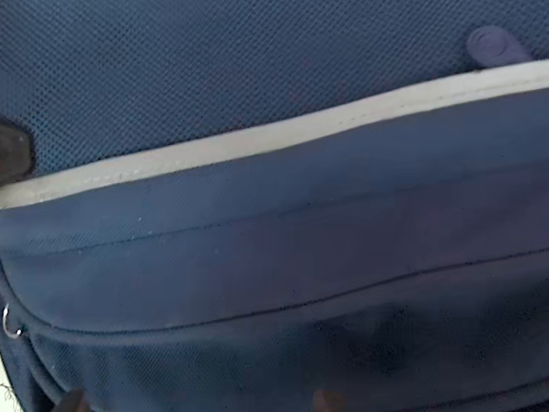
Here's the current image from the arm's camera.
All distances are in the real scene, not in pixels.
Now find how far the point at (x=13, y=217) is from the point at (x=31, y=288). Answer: 0.023 m
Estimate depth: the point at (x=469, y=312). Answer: 0.161 m
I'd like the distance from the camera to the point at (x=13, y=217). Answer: 0.152 m
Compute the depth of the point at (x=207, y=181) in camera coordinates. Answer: 0.154 m
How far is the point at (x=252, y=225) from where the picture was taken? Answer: 0.155 m
